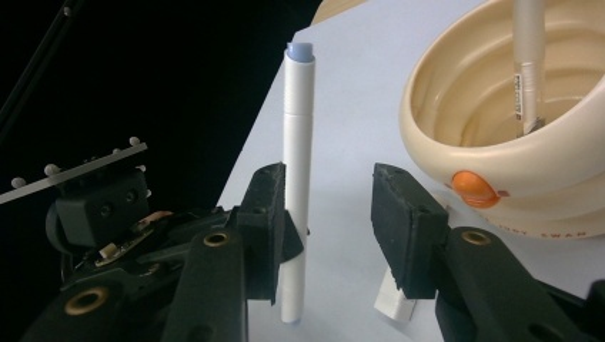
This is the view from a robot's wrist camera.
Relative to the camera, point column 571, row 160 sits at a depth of 10.5 cm.
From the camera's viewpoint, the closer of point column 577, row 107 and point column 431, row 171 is point column 577, row 107.
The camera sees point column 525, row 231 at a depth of 16.3 cm.
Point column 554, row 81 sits 17.7 cm from the camera.
